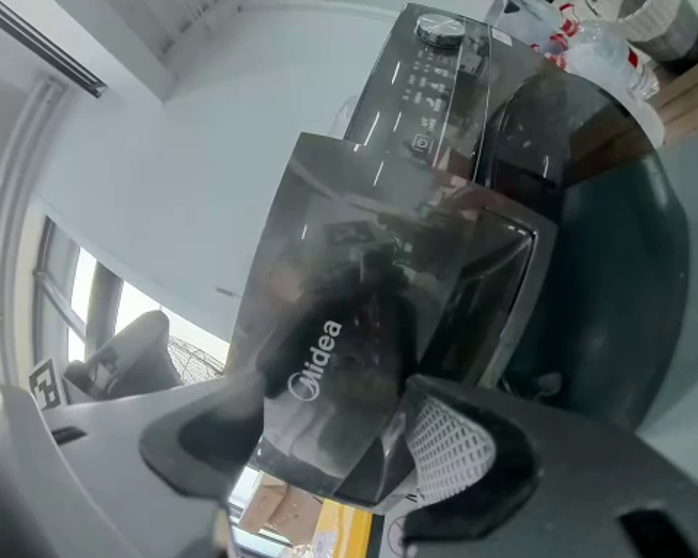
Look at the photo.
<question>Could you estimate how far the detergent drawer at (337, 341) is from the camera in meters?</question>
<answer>0.103</answer>
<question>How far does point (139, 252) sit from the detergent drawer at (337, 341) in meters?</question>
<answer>1.476</answer>
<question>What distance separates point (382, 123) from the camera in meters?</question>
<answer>0.139</answer>
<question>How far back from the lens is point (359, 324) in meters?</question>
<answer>0.102</answer>
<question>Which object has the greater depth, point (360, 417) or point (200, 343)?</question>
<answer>point (200, 343)</answer>
